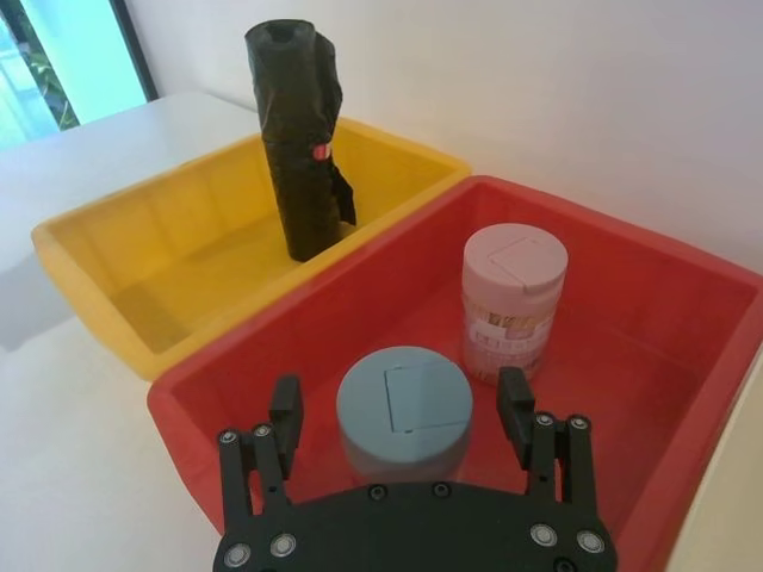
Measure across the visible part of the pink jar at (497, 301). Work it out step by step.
Actual span ≈ 4.5 cm
Endpoints: (463, 301), (558, 301)
Span in the image = 558 − 463 = 95 px
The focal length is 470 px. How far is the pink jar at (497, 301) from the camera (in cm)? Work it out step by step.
Depth = focal length × actual span / span in the image = 470 × 4.5 / 95 = 22.3 cm
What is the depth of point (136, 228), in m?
0.329
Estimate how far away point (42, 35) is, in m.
1.060
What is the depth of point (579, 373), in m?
0.264
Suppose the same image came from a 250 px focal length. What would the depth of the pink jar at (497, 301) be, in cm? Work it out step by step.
Depth = focal length × actual span / span in the image = 250 × 4.5 / 95 = 11.8 cm
